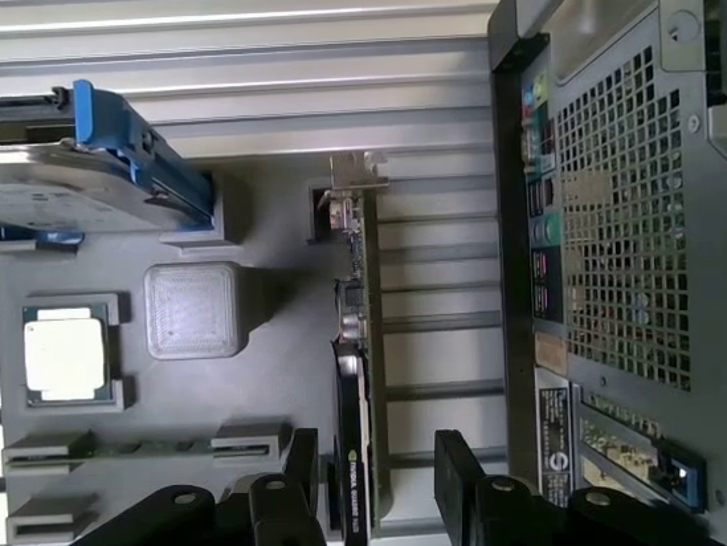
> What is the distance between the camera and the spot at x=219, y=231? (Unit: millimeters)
That's 252 millimeters.
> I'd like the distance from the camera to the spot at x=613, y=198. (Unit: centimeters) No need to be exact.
The spot at x=613, y=198 sits about 20 centimeters away.
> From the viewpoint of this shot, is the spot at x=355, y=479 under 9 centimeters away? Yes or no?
No
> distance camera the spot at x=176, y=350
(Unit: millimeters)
Roughly 152 millimeters.
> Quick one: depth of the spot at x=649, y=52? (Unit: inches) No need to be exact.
The camera is 7 inches from the spot at x=649, y=52.
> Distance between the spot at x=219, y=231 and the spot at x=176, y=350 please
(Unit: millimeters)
~109 millimeters
